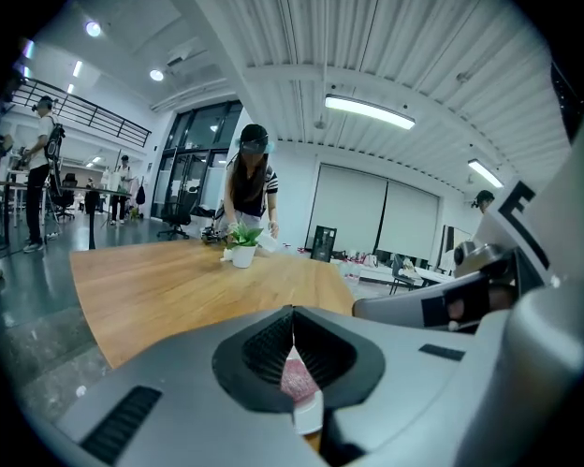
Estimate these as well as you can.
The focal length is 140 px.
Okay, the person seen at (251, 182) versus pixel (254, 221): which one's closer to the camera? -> The person seen at (251, 182).
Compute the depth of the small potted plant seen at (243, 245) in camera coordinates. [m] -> Approx. 0.568 meters.
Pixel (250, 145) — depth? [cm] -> Approx. 71.3 centimeters.
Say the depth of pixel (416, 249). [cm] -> Approx. 312.2 centimeters.
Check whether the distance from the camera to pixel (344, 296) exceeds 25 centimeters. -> Yes.
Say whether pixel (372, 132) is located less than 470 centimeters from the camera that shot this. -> Yes.
